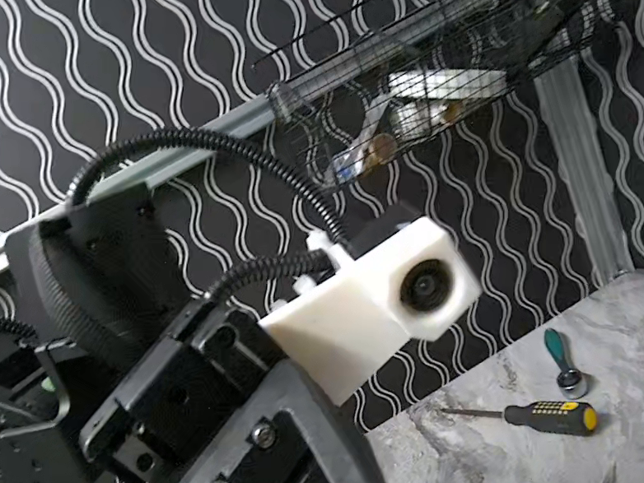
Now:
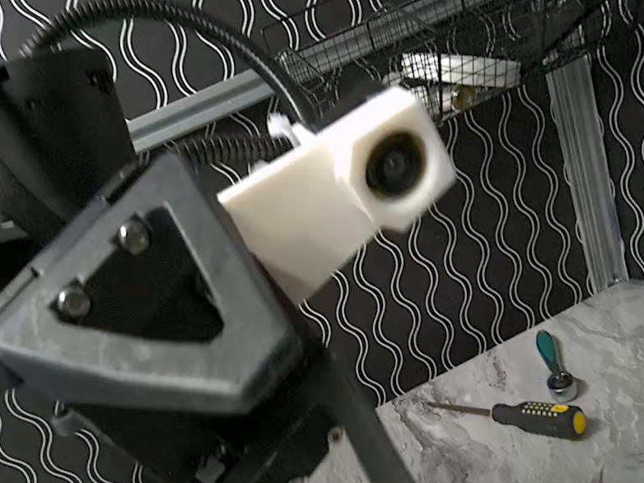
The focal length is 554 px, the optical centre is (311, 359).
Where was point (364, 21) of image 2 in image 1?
[350, 46]
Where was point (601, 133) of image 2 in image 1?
[593, 129]
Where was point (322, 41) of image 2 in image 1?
[312, 69]
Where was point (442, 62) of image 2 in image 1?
[428, 80]
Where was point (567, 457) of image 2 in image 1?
[580, 454]
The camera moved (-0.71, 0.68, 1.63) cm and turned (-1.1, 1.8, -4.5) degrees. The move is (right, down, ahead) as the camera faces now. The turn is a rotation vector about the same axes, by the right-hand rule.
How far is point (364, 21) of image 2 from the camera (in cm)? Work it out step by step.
Same point in image 1: (350, 46)
Lens distortion: small, but non-square pixels can throw off triangulation
Estimated depth ≈ 65.9 cm
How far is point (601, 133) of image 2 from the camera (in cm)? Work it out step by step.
Same point in image 1: (593, 129)
Lens distortion: small, but non-square pixels can throw off triangulation
Estimated depth ≈ 72.5 cm
